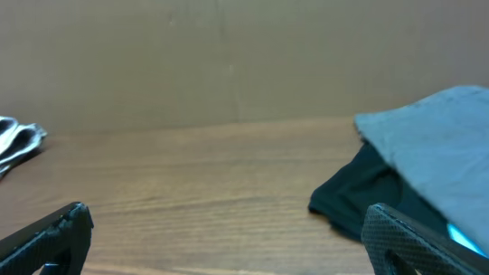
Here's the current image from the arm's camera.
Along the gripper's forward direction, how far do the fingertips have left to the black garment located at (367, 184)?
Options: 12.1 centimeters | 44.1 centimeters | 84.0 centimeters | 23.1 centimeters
23.1 centimeters
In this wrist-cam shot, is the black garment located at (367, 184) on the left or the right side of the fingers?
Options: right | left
right
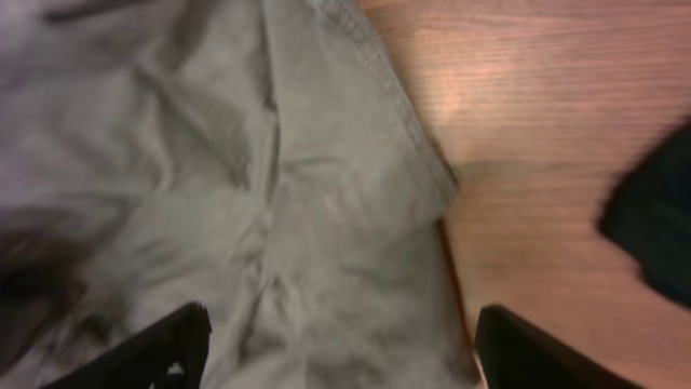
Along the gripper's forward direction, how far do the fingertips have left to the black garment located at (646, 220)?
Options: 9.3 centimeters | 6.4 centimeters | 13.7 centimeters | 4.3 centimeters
9.3 centimeters
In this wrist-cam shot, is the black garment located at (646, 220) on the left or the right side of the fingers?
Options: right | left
right
